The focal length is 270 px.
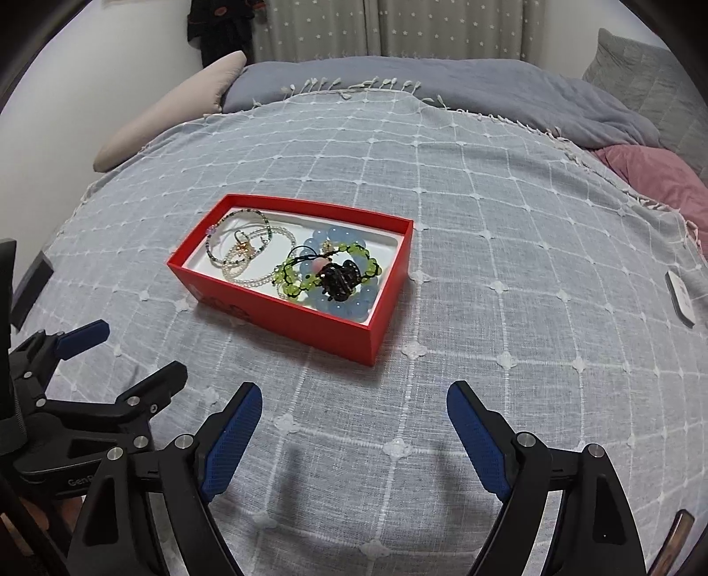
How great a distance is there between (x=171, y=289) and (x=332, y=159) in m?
0.28

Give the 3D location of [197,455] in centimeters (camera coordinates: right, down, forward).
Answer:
(-5.1, 4.6, 6.8)

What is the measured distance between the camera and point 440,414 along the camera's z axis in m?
0.17

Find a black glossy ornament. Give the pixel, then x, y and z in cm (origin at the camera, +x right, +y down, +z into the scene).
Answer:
(338, 277), at (-0.9, -2.0, 15.4)

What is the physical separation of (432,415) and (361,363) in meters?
0.06

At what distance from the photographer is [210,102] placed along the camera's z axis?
1.879ft

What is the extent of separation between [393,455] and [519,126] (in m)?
0.73

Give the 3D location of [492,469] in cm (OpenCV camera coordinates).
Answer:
(4.5, 5.1, 7.1)

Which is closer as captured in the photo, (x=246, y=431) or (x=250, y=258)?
(x=246, y=431)

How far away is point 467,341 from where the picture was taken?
0.628ft

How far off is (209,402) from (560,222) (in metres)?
0.42

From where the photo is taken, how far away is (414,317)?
0.678ft

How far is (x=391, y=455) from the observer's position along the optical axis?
0.15m

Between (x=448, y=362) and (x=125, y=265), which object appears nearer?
(x=448, y=362)

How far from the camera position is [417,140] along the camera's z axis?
38.0 centimetres

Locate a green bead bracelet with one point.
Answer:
(300,277)

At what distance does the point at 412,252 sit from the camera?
245mm

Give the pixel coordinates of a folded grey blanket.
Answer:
[442, 88]

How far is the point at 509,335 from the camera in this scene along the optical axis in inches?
7.51

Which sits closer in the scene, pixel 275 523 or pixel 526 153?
pixel 275 523

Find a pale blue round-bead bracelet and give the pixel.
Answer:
[354,306]
